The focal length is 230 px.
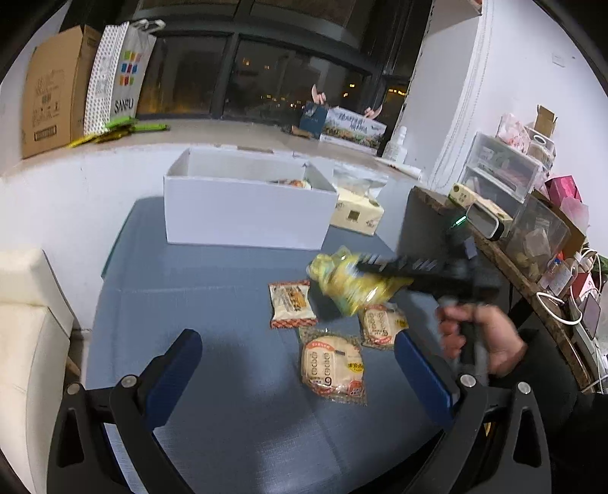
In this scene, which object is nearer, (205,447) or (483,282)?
(205,447)

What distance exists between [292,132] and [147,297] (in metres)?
0.753

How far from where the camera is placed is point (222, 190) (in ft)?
1.030

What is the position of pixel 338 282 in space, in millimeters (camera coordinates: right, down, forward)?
(43, 22, 258)

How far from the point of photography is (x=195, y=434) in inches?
6.11

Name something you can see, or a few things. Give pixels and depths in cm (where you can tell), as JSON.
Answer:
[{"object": "clear orange-trimmed wrapper", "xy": [332, 366]}, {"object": "rectangular orange-edged biscuit packet", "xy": [293, 304], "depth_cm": 29.7}, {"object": "open white cardboard box", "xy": [246, 212], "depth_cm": 34.9}, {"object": "cream tissue box", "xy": [357, 215], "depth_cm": 50.6}]

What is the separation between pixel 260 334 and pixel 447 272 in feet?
0.722

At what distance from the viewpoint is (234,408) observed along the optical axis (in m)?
0.189

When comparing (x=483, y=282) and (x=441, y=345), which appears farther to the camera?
(x=441, y=345)

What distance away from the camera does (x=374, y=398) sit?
0.754 ft

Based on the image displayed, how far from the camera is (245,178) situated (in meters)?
0.500

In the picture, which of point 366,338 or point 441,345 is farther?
point 441,345

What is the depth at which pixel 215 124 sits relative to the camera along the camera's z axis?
690 mm

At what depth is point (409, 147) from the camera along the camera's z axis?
78.3cm

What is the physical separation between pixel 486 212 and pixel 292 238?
0.579 m

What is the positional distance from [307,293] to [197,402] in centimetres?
19.9

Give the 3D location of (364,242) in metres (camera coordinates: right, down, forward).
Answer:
(0.145, -0.046, 0.510)

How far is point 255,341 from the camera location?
10.13 inches
